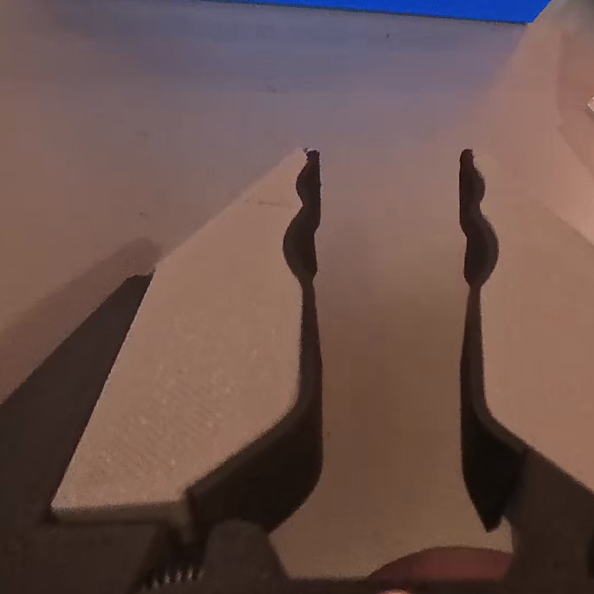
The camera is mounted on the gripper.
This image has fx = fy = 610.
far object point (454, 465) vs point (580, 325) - point (454, 465)
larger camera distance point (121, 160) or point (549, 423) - point (121, 160)
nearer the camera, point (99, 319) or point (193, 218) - point (99, 319)
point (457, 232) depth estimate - 25.0 cm
